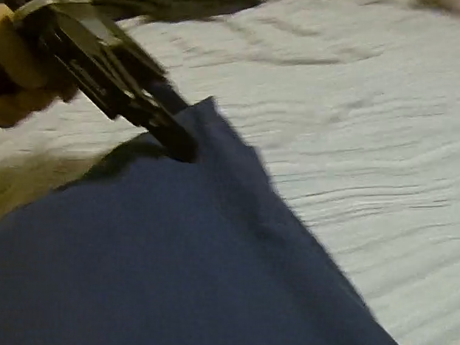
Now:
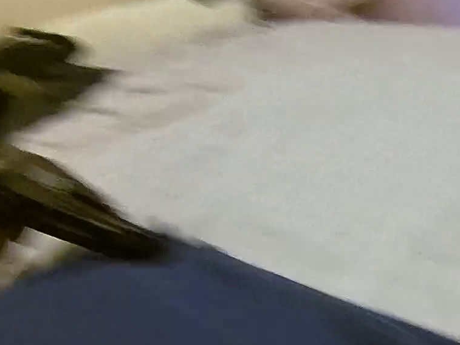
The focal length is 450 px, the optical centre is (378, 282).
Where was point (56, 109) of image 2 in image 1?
[195, 5]
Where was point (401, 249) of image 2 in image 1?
[458, 295]
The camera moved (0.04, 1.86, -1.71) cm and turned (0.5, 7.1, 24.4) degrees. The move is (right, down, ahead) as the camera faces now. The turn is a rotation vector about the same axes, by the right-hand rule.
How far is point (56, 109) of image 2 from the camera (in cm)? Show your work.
Same point in image 1: (195, 5)
Lens distortion: too large to triangulate
Depth: about 70.7 cm
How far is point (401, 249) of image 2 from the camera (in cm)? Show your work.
Same point in image 1: (458, 295)
Lens distortion: small
With the camera's turn undone = (458, 295) rotated by (-0.5, -7.1, -24.4) degrees = (402, 276)
Shift in y = 276 - 249 = 27 px
Pixels from centre = 276 - 282 = -6 px
Depth = (focal length * move down - pixels from centre * move ahead) / shift = (450 * 1.86 - (-6) * (-1.71)) / 27 = (837 - 10.26) / 27 = 826.74 / 27 = 30.6 cm
